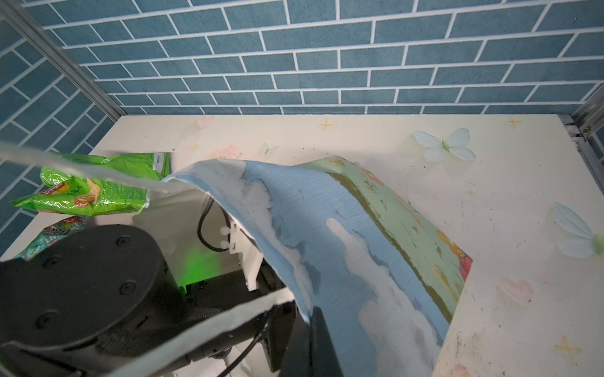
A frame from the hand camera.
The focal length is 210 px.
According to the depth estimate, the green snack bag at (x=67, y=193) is 14.9 in from the camera.
